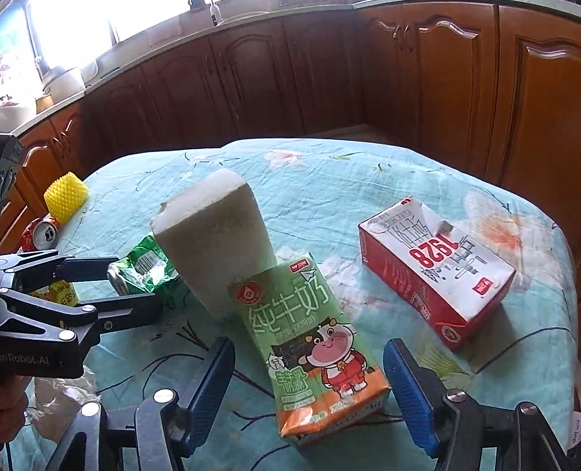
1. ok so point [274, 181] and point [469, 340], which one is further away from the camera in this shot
point [274, 181]
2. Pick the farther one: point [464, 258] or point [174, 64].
point [174, 64]
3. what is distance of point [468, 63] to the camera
20.9 inches
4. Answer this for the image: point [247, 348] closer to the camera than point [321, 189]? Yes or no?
yes
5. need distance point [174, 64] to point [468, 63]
48.1 inches
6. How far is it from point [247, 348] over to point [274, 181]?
6.7 inches
